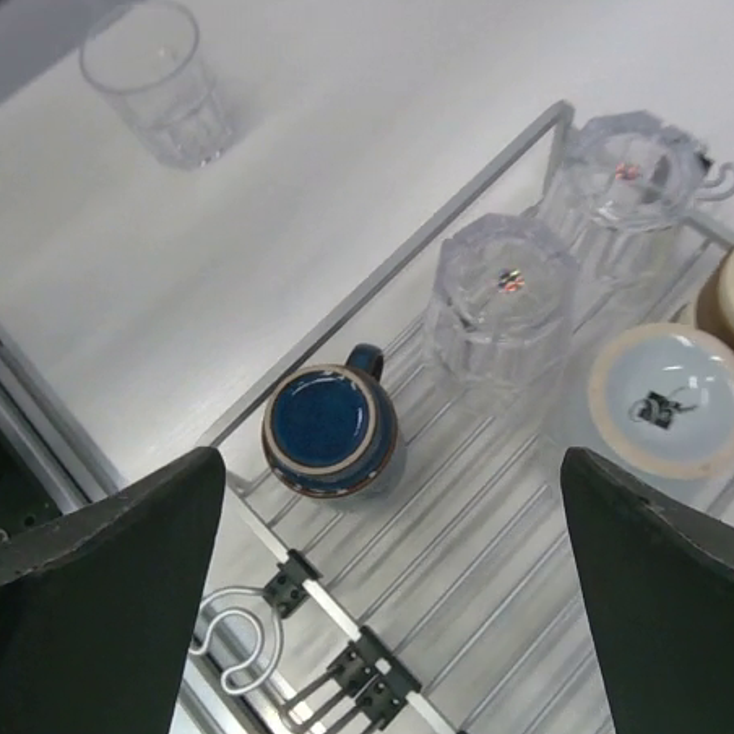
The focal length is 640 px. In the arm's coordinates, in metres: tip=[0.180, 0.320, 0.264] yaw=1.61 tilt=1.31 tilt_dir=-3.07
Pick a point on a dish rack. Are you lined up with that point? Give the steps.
Dish rack: pixel (424, 632)
Where the gripper would land if lowered straight down: (437, 583)
Offset right in the picture ≈ -0.008 m
Offset up in the picture ≈ -0.026 m
Picture right, in the arm's axes = (cos(yaw), sin(yaw)) = (cos(1.61), sin(1.61)) = (-0.039, 0.999)
Picture up, in the arm's axes = (-sin(yaw), cos(yaw)) = (-0.999, -0.039)
Move = offset right × picture right + offset up × picture up = -0.008 × (-0.039, 0.999) + (-0.026) × (-0.999, -0.039) = (0.026, -0.007) m
Goal = tip + move = (0.180, 0.320) + (0.026, -0.007) = (0.206, 0.313) m
Length of the move = √(0.026² + (-0.007)²) = 0.027 m
Lined up (within 0.02 m)? 0.027 ≥ 0.02, so no
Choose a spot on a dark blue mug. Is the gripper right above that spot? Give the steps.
Dark blue mug: pixel (333, 445)
Where the gripper would land if lowered straight down: (437, 583)
Offset right in the picture ≈ -0.039 m
Offset up in the picture ≈ 0.044 m
Picture right, in the arm's axes = (cos(yaw), sin(yaw)) = (cos(1.61), sin(1.61)) = (-0.039, 0.999)
Picture up, in the arm's axes = (-sin(yaw), cos(yaw)) = (-0.999, -0.039)
Move = offset right × picture right + offset up × picture up = -0.039 × (-0.039, 0.999) + 0.044 × (-0.999, -0.039) = (-0.042, -0.041) m
Goal = tip + move = (0.180, 0.320) + (-0.042, -0.041) = (0.138, 0.279) m
Length of the move = √((-0.042)² + (-0.041)²) = 0.059 m
Lined up (within 0.02 m)? 0.059 ≥ 0.02, so no
